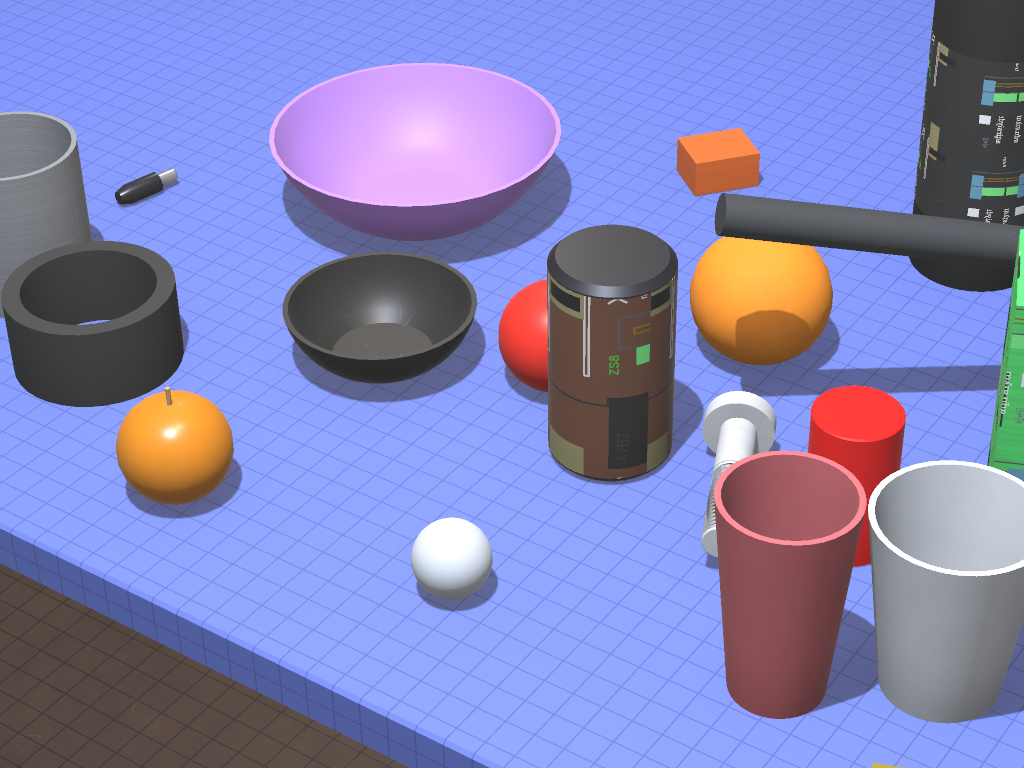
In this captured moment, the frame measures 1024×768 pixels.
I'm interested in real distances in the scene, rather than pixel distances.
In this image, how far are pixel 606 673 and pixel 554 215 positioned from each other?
41.4 centimetres

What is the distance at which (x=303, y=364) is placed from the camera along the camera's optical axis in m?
1.25

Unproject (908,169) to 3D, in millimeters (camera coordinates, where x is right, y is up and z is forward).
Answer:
(254, 137, 1413)

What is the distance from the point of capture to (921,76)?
1515mm

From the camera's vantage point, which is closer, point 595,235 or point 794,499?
point 794,499

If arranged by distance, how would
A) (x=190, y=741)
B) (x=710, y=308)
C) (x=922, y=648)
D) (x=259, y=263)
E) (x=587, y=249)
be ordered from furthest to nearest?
(x=190, y=741)
(x=259, y=263)
(x=710, y=308)
(x=587, y=249)
(x=922, y=648)

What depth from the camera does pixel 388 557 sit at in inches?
43.67

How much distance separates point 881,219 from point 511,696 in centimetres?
31.0

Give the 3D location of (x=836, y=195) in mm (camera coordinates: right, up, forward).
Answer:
(204, 119, 1388)

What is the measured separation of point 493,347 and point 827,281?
0.19m

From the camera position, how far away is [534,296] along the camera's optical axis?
1195 millimetres

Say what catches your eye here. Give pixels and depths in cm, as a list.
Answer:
- block (718, 161): 137.9 cm
- cup (938, 610): 95.9 cm

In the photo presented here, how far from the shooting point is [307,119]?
1396 millimetres

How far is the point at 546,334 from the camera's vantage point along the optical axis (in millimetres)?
1183

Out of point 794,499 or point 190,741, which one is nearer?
point 794,499

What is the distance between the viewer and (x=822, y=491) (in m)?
0.99

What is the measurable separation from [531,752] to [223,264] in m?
0.45

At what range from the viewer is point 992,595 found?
0.95 meters
